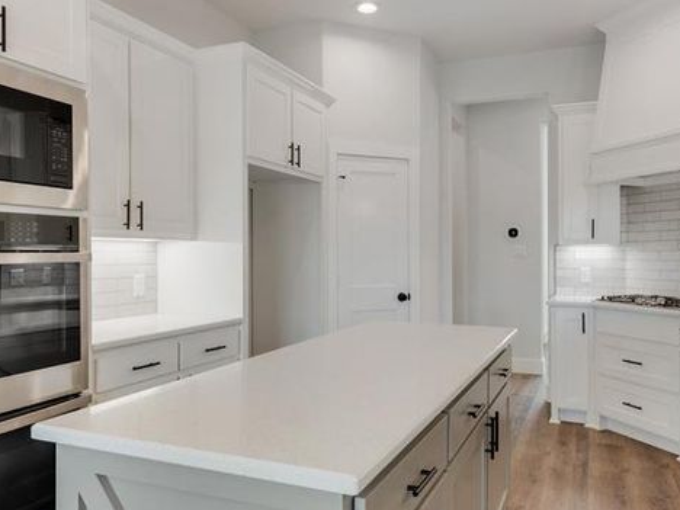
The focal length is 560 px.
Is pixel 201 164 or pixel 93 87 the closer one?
pixel 93 87

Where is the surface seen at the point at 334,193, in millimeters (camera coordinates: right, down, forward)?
(-19, -467, 4289)

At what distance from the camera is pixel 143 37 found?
2.97 metres

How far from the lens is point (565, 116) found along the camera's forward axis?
4.22 meters

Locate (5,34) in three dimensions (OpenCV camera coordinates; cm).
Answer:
(-115, -77, 206)

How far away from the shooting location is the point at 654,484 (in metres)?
3.00

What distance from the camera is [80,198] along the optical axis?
7.54 ft

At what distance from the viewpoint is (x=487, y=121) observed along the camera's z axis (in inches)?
232

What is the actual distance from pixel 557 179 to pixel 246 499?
390cm

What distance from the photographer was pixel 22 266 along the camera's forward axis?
6.87 feet

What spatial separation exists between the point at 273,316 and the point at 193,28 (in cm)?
208

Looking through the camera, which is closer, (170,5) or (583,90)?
(170,5)

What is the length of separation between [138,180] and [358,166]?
1.90 m

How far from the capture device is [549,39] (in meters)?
4.49

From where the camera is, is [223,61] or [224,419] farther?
[223,61]

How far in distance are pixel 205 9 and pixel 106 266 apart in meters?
1.98

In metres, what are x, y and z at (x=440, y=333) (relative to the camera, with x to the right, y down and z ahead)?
(0.45, 0.34, 2.41)

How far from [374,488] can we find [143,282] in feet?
8.83

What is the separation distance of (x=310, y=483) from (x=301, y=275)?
324 cm

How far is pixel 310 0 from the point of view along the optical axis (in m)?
3.97

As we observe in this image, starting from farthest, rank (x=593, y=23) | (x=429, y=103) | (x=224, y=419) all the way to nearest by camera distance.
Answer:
1. (x=429, y=103)
2. (x=593, y=23)
3. (x=224, y=419)

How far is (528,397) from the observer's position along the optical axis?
16.1 feet

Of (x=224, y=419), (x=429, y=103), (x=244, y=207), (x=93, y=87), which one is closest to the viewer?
(x=224, y=419)
